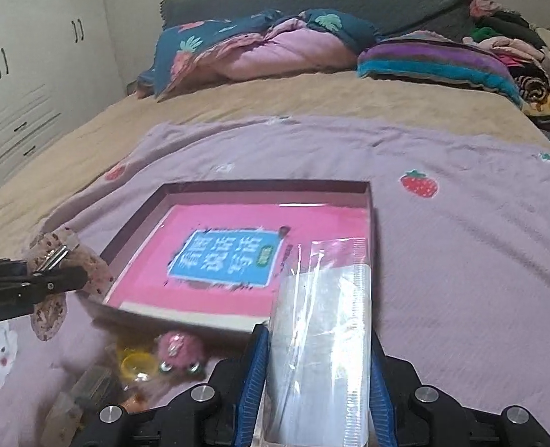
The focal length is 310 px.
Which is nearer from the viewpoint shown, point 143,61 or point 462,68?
point 462,68

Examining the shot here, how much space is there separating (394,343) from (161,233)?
33.0 cm

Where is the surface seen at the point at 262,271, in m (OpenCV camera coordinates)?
(-0.013, 0.050, 0.326)

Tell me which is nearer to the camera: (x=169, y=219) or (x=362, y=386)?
(x=362, y=386)

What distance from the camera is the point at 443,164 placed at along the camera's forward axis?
0.453 meters

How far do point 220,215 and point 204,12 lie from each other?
2.078 metres

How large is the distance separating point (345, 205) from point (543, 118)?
1.414 m

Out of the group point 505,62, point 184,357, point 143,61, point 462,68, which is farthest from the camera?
point 143,61

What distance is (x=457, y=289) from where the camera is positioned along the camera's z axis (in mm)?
263

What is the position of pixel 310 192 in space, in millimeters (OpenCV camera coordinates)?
(45, -40, 407)

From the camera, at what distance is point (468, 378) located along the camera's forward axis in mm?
190

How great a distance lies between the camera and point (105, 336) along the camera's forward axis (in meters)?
0.286

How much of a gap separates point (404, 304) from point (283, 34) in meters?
1.289

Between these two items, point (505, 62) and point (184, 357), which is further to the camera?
point (505, 62)

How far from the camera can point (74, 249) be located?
0.735ft

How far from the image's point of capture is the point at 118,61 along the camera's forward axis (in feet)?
7.821

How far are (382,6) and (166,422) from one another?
2096 millimetres

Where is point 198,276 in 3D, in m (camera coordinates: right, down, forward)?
(-0.085, 0.057, 0.335)

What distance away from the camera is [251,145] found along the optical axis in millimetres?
591

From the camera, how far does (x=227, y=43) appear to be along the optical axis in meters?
1.134

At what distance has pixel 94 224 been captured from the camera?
0.464 meters

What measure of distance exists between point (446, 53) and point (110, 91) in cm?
267.0

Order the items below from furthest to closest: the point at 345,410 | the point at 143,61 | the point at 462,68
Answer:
the point at 143,61 > the point at 462,68 > the point at 345,410
